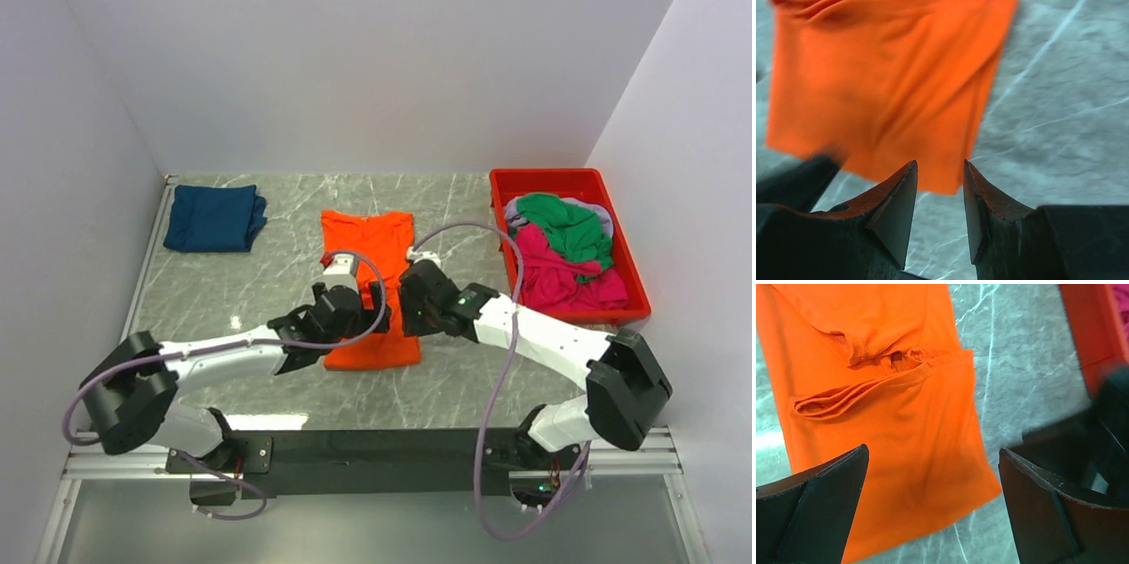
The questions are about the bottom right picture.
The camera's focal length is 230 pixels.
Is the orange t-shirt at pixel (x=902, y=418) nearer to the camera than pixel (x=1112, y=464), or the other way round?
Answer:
Pixel (x=1112, y=464)
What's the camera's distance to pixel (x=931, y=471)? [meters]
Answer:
0.245 meters
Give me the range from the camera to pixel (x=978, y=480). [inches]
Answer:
10.1 inches
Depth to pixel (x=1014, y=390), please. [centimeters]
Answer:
32.5 centimeters
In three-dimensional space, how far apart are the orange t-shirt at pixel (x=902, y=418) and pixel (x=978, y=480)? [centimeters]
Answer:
11.0 centimeters
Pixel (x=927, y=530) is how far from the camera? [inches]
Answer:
9.3 inches
